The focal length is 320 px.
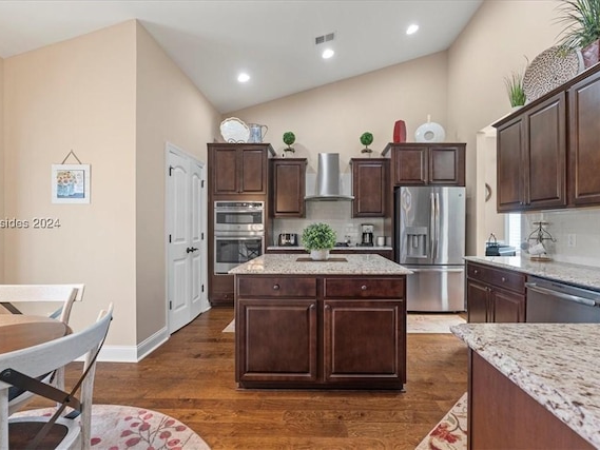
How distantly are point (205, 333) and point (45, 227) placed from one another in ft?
6.32

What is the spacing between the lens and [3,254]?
313 centimetres

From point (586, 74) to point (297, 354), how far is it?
2.76 metres

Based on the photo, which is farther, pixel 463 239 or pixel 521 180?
pixel 463 239

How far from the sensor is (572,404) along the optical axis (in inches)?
20.5

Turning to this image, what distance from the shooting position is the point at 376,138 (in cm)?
546

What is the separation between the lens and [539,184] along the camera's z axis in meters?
2.58

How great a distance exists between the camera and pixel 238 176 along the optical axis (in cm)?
501

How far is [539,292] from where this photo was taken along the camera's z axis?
2.16 meters

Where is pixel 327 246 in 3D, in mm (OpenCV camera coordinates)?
(248, 188, 2849)

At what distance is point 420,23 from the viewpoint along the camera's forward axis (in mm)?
4262

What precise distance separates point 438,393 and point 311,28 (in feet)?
12.7

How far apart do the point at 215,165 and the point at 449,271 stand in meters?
3.80

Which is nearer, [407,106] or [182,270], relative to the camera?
[182,270]

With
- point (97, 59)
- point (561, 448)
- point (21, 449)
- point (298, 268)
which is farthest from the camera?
point (97, 59)

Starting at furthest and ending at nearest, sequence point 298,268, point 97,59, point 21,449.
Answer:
1. point 97,59
2. point 298,268
3. point 21,449

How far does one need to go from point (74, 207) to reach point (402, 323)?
3090 millimetres

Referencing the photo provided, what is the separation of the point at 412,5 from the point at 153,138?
133 inches

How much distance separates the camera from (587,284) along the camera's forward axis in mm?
1779

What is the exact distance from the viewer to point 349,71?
205 inches

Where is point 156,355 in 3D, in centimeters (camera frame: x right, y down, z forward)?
(-140, 128, 323)

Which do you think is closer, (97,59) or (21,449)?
(21,449)

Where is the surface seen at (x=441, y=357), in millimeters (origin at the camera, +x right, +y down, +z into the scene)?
(1370, 1285, 3046)
